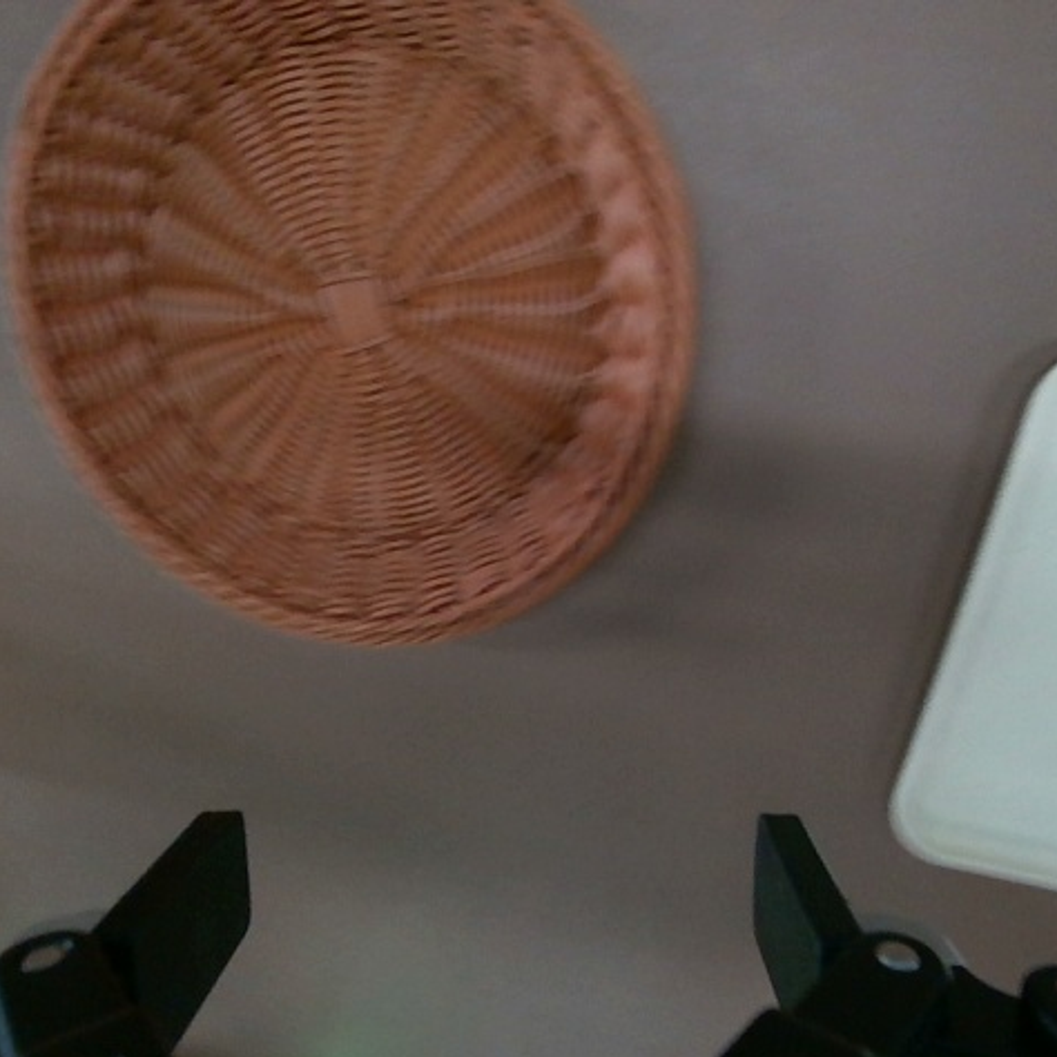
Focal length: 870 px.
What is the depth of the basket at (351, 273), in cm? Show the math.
Physical size ≈ 28.8 cm
Edge pixels: (18, 322), (692, 322)
Size in pixels = 692 - 18 = 674 px
Distance from the camera = focal length · physical size / size in pixels = 870 · 28.8 / 674 = 37.2 cm
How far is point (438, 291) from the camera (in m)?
0.390
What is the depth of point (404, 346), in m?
0.400
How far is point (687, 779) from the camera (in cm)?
45.5
